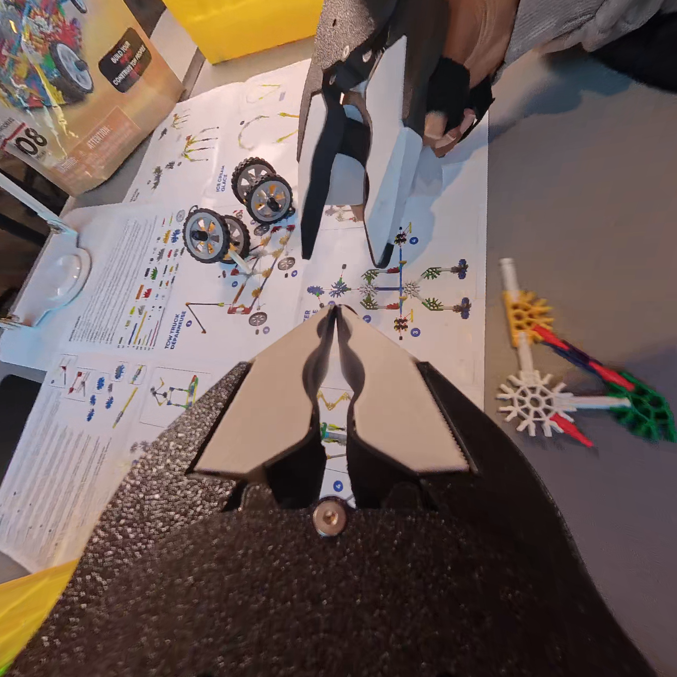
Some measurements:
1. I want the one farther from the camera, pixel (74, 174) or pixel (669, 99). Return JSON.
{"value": "pixel (74, 174)"}
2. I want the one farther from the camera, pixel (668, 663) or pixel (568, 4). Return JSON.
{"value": "pixel (568, 4)"}
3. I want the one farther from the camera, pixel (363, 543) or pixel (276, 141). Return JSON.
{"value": "pixel (276, 141)"}
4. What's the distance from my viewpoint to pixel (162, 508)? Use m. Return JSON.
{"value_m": 0.057}
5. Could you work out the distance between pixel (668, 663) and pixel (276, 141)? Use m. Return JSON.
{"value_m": 0.461}
